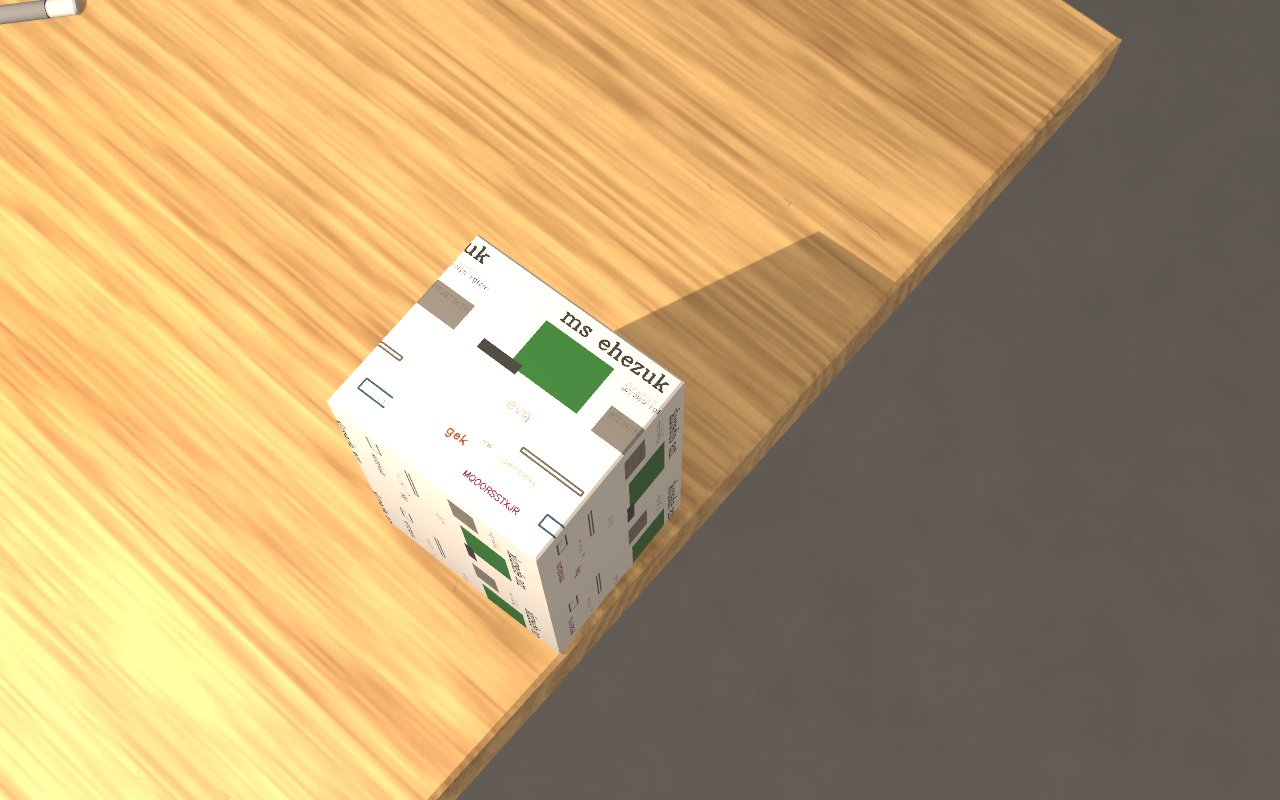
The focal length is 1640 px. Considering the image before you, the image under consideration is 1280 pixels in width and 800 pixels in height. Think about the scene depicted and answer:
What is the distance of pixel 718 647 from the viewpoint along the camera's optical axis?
1.303 meters

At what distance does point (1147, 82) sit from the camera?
1.488 metres

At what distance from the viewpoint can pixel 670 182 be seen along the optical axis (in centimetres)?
62.0

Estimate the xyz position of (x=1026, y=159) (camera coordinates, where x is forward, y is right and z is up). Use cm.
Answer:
(64.6, 15.2, 9.5)

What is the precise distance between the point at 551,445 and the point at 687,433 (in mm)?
131

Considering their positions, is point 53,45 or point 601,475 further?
point 53,45

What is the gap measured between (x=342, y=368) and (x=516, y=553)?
0.538 ft

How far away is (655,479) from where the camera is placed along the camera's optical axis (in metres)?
0.513

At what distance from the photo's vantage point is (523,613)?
0.535m

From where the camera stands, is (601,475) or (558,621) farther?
(558,621)

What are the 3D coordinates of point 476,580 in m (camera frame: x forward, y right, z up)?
(0.546, -0.054, -0.060)

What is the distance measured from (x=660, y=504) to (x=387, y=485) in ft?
0.300

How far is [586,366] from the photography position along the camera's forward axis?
1.533 feet

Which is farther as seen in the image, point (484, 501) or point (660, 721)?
point (660, 721)

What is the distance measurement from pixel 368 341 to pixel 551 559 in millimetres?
169

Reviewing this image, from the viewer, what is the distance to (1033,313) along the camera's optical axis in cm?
140.6

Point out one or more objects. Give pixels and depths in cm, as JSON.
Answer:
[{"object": "box", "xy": [517, 440], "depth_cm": 45.9}]

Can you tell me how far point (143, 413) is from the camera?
588 mm
